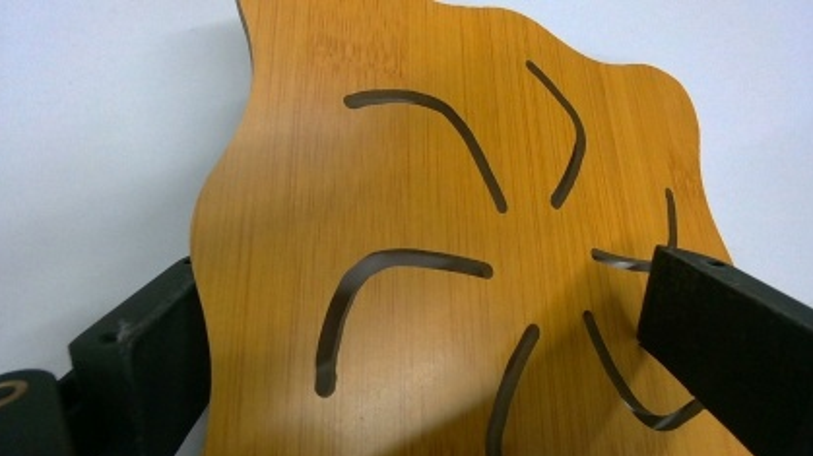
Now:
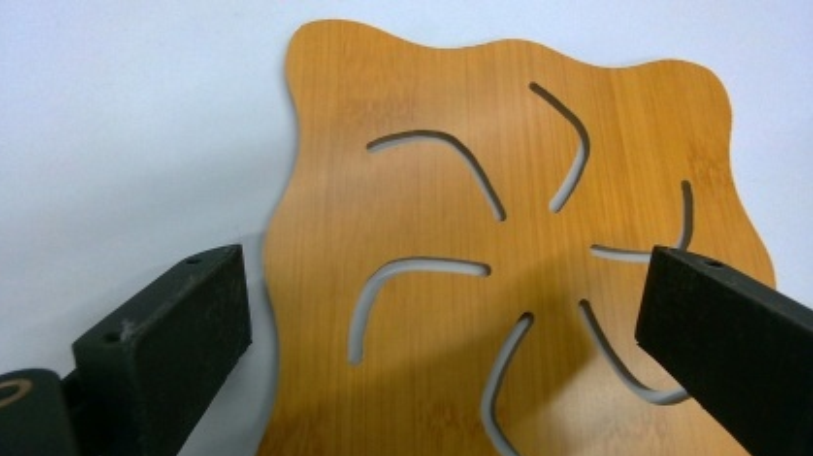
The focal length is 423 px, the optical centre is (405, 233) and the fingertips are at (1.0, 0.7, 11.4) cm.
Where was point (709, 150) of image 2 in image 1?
[684, 161]
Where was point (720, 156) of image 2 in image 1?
[693, 168]
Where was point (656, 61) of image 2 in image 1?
[637, 64]
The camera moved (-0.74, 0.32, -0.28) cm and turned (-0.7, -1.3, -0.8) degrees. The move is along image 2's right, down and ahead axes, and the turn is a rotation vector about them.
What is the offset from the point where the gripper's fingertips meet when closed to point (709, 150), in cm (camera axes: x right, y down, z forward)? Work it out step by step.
Same point in image 1: (684, 161)
Lens distortion: small
Without the rotation = (684, 161) rotated by (0.7, 1.3, 0.8) degrees = (700, 159)
Shift in x = 700 - 709 = -9 px, too small to triangulate
Depth ≈ 13.3 cm
Right of the camera = (x - centre x) × depth / focal length = (709 - 405) × 13.3 / 423 = 9.6 cm
Down from the camera = (y - centre y) × depth / focal length = (150 - 233) × 13.3 / 423 = -2.6 cm
Offset = (right, down, depth) - fingertips = (9.6, -2.6, 13.3) - (1.0, 0.7, 11.4) = (8.6, -3.3, 1.9) cm
Is that point where the fingertips would close? no
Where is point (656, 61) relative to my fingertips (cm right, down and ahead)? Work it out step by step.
Same point in image 1: (637, 64)
Lens distortion: small, but there's too little parallax to triangulate reliably
Depth ≈ 14.1 cm
Right of the camera = (x - centre x) × depth / focal length = (656 - 405) × 14.1 / 423 = 8.4 cm
Down from the camera = (y - centre y) × depth / focal length = (61 - 233) × 14.1 / 423 = -5.7 cm
Offset = (right, down, depth) - fingertips = (8.4, -5.7, 14.1) - (1.0, 0.7, 11.4) = (7.4, -6.4, 2.7) cm
Is that point where the fingertips would close? no
